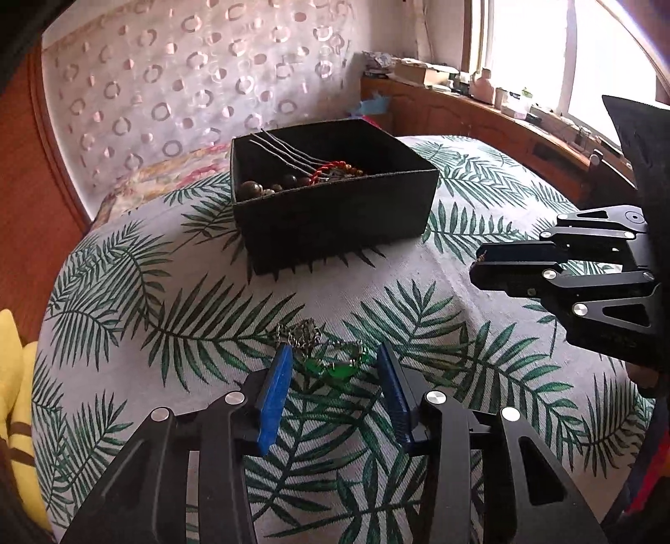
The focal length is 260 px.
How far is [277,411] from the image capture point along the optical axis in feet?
0.271

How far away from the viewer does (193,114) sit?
1.338 metres

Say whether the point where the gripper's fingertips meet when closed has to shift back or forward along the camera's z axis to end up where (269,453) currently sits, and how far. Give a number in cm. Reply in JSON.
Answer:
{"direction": "back", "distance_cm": 3.4}

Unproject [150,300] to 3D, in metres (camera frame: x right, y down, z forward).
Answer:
(-0.133, 0.011, 0.152)

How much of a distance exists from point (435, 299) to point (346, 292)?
0.181ft

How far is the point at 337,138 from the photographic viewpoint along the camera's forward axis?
218mm

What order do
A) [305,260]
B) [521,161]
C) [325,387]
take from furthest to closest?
[521,161]
[305,260]
[325,387]

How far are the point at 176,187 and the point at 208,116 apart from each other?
1022mm

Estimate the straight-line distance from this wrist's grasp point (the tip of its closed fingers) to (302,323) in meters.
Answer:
0.024

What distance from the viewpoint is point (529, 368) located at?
115 mm

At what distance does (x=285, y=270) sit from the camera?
16.6 cm

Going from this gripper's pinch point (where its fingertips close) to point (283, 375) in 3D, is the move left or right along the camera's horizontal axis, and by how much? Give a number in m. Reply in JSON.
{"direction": "left", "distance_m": 0.020}

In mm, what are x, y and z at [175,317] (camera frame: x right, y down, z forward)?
(-103, 21, 143)

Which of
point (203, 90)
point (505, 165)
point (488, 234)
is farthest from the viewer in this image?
point (203, 90)

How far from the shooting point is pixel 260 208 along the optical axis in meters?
0.124

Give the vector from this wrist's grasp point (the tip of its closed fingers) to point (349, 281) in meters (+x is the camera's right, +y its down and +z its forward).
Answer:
(0.010, -0.037, 0.028)

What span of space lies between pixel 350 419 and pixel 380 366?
0.097 feet

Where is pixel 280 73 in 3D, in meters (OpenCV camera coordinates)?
(-0.396, -1.554, 1.390)

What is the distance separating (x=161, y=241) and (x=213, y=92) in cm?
185.2

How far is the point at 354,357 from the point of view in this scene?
0.127m

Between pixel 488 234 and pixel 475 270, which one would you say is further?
pixel 488 234

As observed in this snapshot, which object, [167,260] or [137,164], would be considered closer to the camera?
[167,260]

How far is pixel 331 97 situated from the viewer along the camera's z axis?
1666 mm

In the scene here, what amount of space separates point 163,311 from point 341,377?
0.125 m

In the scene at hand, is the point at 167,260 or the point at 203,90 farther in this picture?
the point at 203,90

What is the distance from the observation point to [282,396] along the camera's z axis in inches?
3.66

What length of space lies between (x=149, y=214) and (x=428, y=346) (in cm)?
29.8
